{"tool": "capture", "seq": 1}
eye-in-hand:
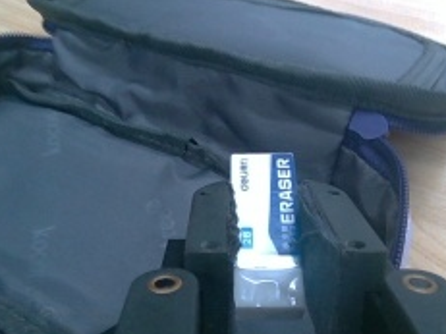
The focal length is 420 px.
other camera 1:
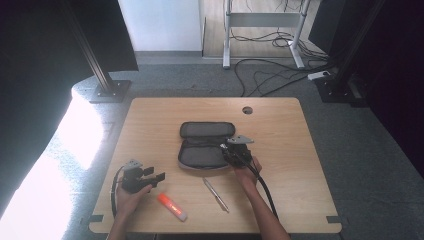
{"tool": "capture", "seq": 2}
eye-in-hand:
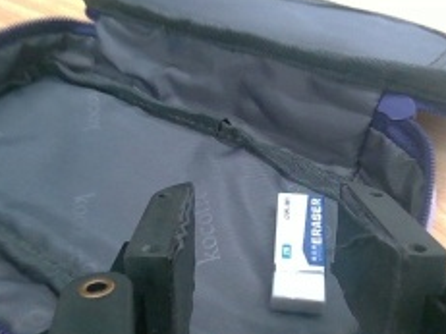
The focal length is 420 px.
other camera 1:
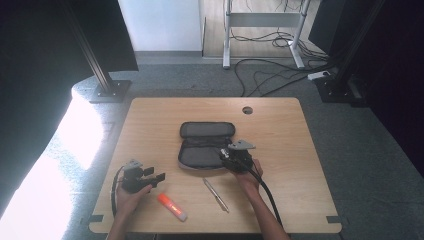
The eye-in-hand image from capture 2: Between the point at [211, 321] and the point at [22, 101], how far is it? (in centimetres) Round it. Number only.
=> 15
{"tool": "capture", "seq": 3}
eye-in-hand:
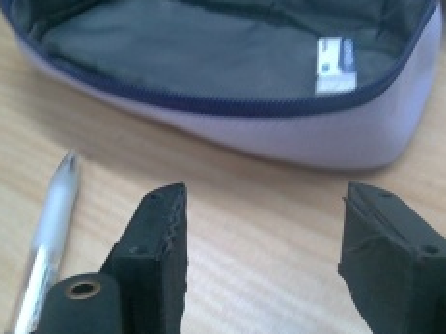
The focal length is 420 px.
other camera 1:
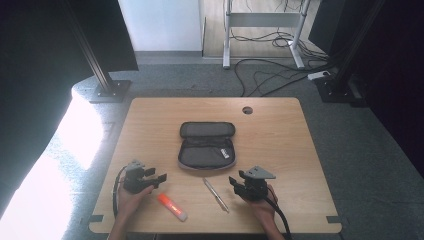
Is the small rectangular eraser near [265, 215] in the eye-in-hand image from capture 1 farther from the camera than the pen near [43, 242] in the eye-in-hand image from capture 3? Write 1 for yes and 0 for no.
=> 0
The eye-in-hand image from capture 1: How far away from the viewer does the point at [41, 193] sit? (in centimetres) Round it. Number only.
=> 18
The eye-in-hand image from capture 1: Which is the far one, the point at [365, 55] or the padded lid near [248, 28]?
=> padded lid near [248, 28]
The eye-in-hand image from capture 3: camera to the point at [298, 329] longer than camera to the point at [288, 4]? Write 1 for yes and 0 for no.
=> 0
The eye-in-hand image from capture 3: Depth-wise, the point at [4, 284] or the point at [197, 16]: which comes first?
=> point at [4, 284]
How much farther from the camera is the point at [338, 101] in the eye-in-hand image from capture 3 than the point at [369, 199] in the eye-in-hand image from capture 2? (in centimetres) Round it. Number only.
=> 5
